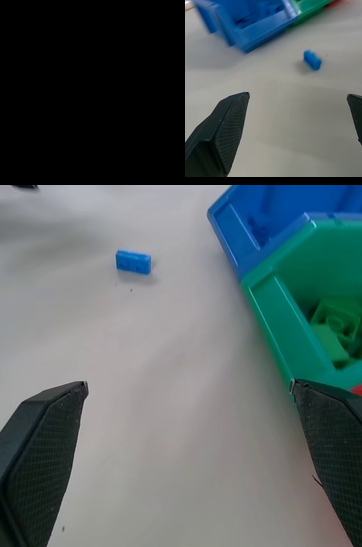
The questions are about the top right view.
**Teleop here, how wide is the blue block at 313,59 so I can set the jaws in inches? Number only.**
0.7

**Give me the depth of the blue block at 313,59. (Unit: inches) Number only.**
7.7

